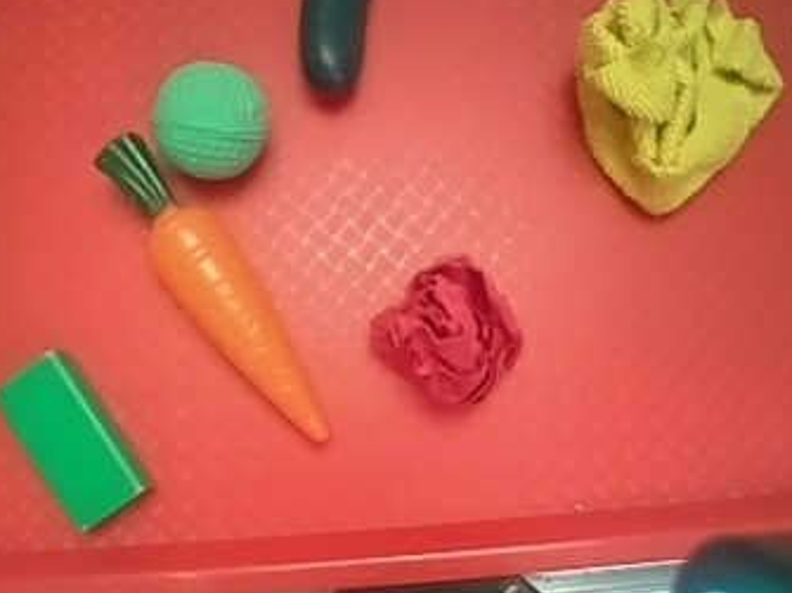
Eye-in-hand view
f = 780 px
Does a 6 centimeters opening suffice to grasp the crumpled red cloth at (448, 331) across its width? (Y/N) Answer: Y.
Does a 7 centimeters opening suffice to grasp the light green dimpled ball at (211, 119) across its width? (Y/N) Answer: Y.
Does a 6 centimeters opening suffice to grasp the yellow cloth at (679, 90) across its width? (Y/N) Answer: N.
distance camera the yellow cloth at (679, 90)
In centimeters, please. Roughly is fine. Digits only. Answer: 25
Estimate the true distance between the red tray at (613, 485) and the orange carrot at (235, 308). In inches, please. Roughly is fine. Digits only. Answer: 6
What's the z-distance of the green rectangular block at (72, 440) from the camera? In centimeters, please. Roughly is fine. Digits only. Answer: 27
